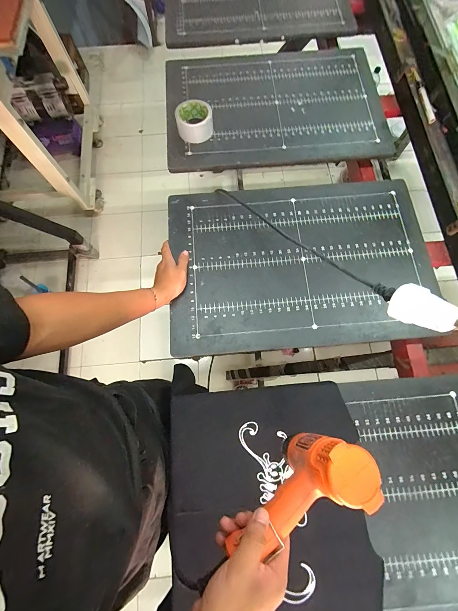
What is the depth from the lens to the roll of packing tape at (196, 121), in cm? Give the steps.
Edges: (194, 99), (194, 144)
Physical size across the view ~ 11.6 cm
Size in the image = 144 - 99 = 45 px
Focal length ~ 260 px
Distance = focal length * physical size / size in the image = 260 * 11.6 / 45 = 67.0 cm
